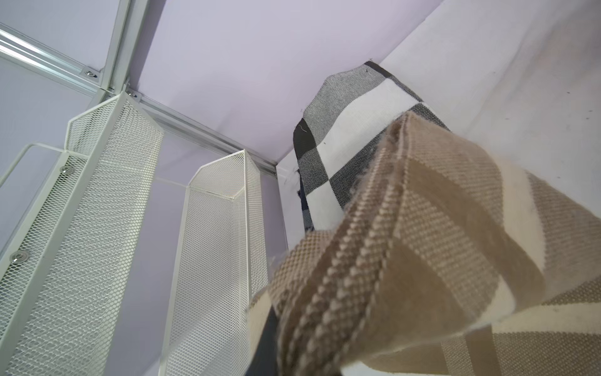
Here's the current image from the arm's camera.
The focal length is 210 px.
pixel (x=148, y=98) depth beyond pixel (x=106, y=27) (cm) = 10
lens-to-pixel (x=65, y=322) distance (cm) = 16
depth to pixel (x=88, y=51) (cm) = 36
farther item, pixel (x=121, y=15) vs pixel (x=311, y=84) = pixel (x=311, y=84)
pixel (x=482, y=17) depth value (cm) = 32
